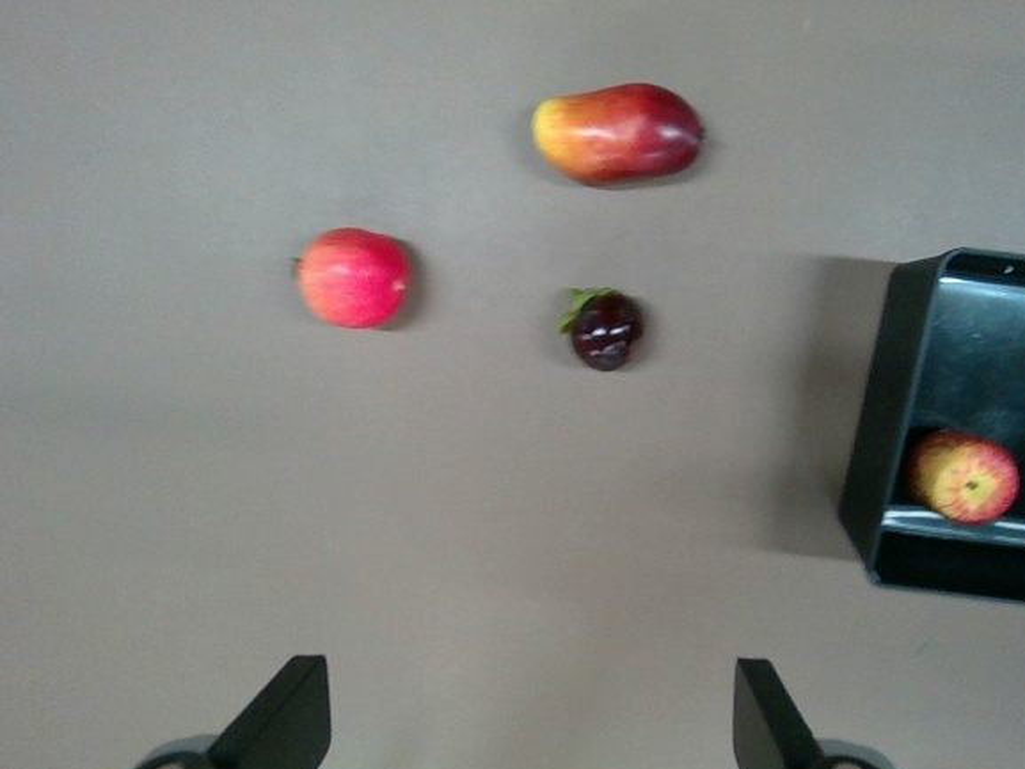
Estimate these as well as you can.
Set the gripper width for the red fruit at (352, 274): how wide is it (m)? Best guess: 0.079 m.
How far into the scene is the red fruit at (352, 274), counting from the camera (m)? Maybe 0.498 m.
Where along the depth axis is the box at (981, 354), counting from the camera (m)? Its depth is about 0.554 m.
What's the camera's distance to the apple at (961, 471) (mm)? 509 mm from the camera.
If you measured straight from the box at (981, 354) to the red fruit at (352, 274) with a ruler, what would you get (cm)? Somewhere around 49.7 cm.
